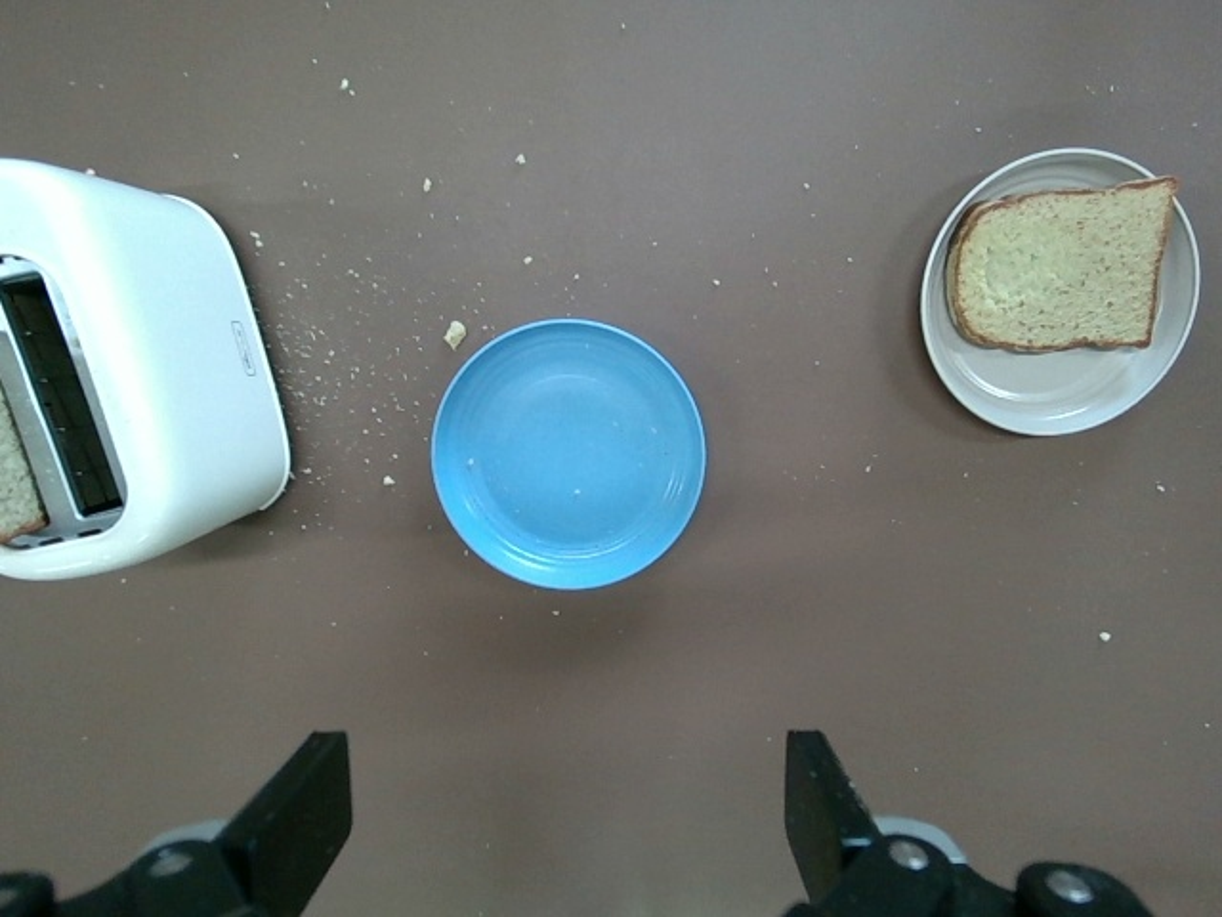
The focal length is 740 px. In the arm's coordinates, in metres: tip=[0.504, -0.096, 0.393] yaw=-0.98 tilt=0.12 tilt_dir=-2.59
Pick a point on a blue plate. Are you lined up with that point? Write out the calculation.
Blue plate: pixel (569, 451)
Spot straight below the gripper: (605, 438)
Error right in the picture ≈ -0.026 m
Error up in the picture ≈ -0.009 m
Picture right, in the arm's axes = (cos(yaw), sin(yaw)) = (cos(-0.98), sin(-0.98)) = (0.557, -0.830)
Picture up, in the arm's axes = (-sin(yaw), cos(yaw)) = (0.830, 0.557)
Move = error right * picture right + error up * picture up = -0.026 * (0.557, -0.830) + (-0.009) * (0.830, 0.557) = (-0.022, 0.017) m
Goal = tip + move = (0.504, -0.096) + (-0.022, 0.017) = (0.482, -0.079) m
Length of the move = sqrt((-0.022)^2 + 0.017^2) = 0.028 m
Lined up (within 0.02 m)? 0.028 >= 0.02, so no
